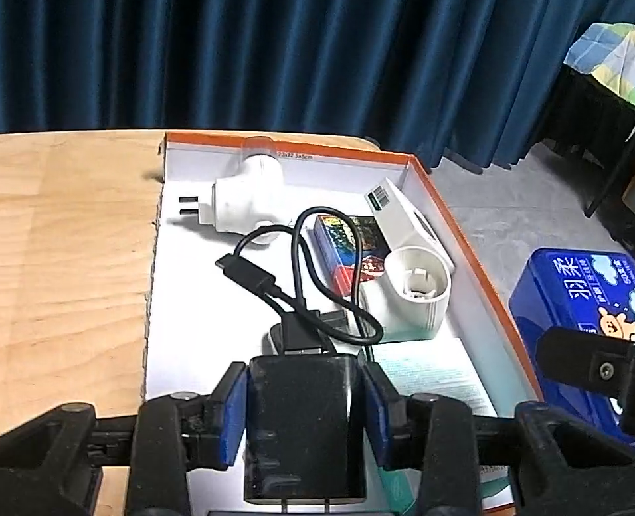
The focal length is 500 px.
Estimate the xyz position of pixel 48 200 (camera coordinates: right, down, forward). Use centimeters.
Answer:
(-21.4, -4.6, 35.0)

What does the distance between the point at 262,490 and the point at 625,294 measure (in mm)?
156

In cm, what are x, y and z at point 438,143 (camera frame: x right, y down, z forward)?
(31.7, -29.6, 123.5)

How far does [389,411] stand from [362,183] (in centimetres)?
35.0

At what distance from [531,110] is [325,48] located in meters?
0.654

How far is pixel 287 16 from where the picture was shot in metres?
0.915

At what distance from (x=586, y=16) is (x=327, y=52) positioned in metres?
0.851

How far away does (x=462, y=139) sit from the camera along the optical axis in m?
1.301

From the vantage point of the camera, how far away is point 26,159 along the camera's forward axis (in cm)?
38.5

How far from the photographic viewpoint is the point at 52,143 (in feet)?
1.355

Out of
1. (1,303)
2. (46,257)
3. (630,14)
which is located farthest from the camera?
(630,14)

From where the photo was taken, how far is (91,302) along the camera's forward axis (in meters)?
0.287

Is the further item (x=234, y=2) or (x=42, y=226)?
(x=234, y=2)

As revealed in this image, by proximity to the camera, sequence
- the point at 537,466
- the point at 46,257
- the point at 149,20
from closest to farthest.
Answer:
1. the point at 537,466
2. the point at 46,257
3. the point at 149,20

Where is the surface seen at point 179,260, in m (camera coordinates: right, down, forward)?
(-0.096, 0.002, 0.334)

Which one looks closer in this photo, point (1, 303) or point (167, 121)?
point (1, 303)

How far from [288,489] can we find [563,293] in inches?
4.77

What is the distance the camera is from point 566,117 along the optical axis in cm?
153.8

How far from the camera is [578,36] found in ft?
4.104

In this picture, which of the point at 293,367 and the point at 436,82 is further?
the point at 436,82

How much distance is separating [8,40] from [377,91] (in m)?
0.849

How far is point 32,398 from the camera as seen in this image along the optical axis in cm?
22.6

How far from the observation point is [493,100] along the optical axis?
1.206 m
